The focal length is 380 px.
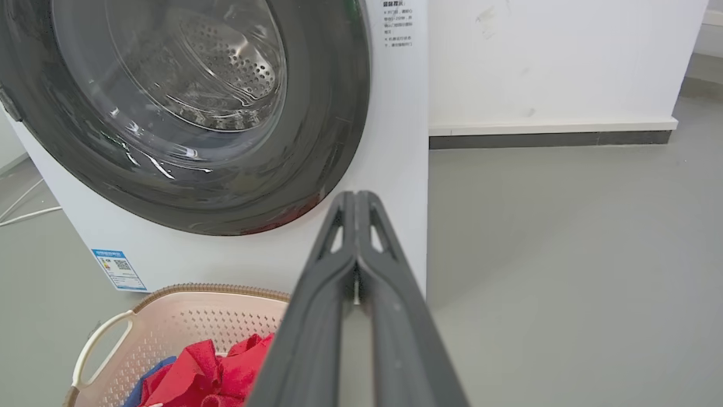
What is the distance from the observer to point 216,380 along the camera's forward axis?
0.53 meters

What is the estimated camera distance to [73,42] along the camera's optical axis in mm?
470

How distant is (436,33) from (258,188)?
692mm

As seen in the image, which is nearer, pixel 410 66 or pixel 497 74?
pixel 410 66

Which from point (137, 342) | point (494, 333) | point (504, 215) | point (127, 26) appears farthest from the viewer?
point (504, 215)

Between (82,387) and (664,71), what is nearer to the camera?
(82,387)

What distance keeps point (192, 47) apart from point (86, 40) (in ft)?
0.46

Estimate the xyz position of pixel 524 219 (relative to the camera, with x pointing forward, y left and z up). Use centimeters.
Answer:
(88.6, -36.8, -3.5)

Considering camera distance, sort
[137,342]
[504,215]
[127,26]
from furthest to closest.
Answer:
[504,215] > [137,342] > [127,26]

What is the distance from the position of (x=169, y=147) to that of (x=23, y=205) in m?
0.96

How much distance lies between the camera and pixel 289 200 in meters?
0.49

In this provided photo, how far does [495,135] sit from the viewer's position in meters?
1.11

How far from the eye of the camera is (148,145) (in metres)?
0.54

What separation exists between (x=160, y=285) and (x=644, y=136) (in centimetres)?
126.3

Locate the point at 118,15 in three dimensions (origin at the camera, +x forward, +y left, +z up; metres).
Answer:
(0.465, 0.313, 0.241)

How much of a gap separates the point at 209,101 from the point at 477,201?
0.67 metres

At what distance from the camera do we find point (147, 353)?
586 mm

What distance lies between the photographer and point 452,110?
1077 millimetres

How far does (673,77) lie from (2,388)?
5.229 feet

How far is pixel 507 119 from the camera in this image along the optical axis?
1077 millimetres

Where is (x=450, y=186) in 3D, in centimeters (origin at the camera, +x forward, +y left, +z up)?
(100.8, -22.9, 4.5)

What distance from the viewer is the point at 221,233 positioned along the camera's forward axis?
1.786 ft
